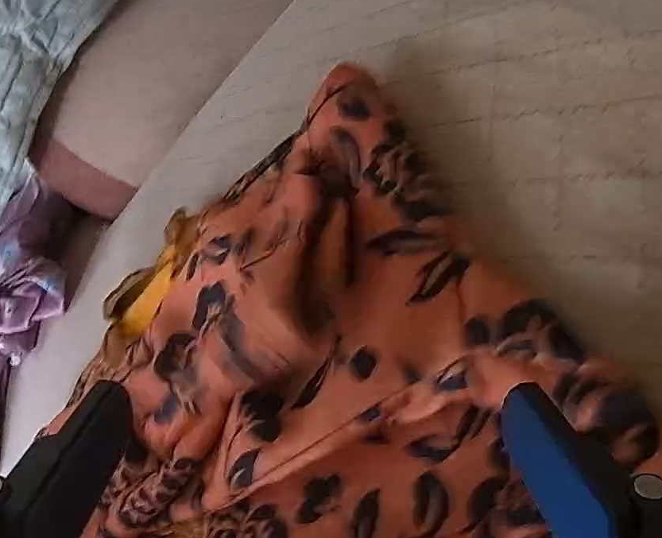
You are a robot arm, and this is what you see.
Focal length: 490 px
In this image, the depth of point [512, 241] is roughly 18.8 centimetres.
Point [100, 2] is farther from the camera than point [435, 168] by 18.6 centimetres.
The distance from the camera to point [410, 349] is 17.9 centimetres.
